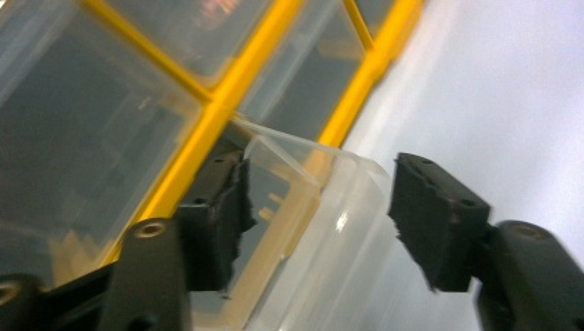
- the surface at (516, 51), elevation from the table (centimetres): 0.0
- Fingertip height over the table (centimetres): 10.9
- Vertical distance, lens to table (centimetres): 20.0
